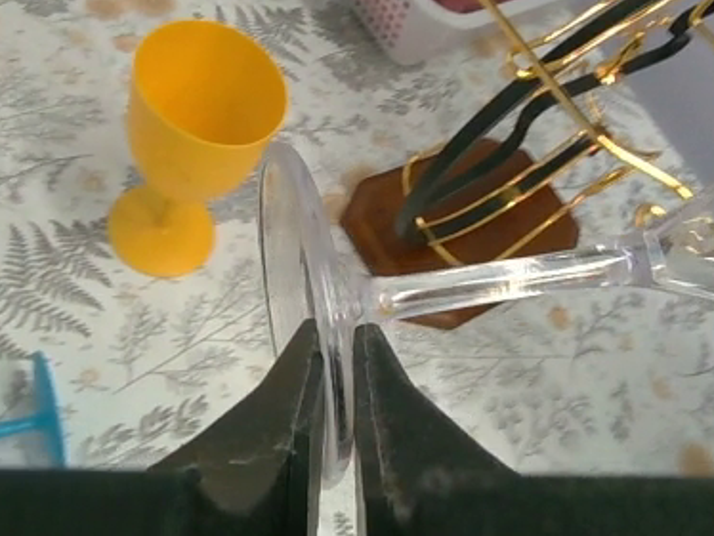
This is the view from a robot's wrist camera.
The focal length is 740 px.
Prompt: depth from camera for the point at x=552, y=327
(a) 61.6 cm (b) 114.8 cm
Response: (a) 61.6 cm

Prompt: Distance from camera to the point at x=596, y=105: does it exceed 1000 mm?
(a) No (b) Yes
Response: (a) No

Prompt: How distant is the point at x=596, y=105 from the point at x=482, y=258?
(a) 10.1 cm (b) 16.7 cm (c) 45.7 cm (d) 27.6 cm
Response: (d) 27.6 cm

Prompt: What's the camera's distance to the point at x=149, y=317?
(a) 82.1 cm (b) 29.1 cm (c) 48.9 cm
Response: (c) 48.9 cm

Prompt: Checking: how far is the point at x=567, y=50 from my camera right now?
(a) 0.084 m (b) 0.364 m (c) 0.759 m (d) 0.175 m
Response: (b) 0.364 m

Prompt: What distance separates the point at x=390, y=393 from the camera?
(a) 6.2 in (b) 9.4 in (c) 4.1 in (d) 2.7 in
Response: (c) 4.1 in

